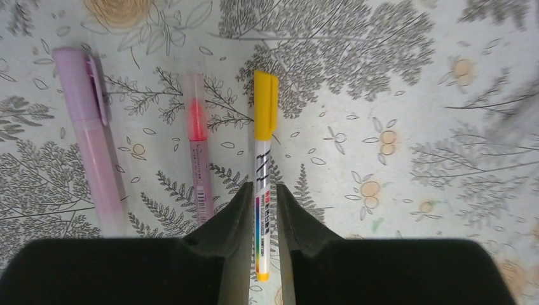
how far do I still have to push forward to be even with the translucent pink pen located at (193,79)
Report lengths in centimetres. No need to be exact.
Close to 6 cm.

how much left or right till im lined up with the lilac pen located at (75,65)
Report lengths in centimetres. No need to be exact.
Roughly 10 cm left for the lilac pen located at (75,65).

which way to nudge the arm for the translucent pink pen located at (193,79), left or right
Left, I think.

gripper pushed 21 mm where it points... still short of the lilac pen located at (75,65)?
yes

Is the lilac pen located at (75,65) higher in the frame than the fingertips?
Yes.

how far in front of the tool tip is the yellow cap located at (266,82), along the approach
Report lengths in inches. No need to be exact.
Estimated 2 in.

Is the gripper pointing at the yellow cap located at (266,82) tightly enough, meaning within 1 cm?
no

